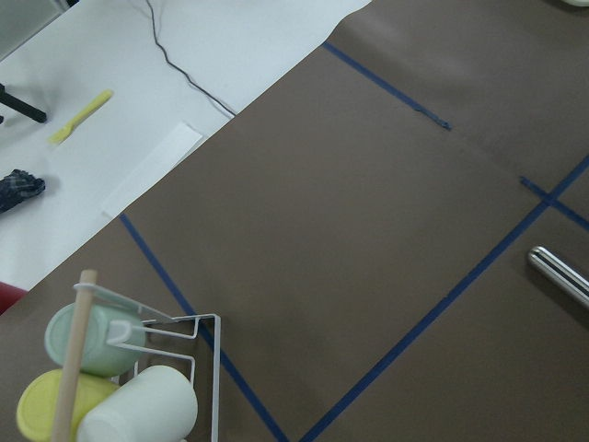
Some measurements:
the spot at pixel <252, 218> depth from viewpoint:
574 millimetres.
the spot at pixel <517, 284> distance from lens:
468 millimetres.
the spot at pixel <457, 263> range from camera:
491 millimetres.
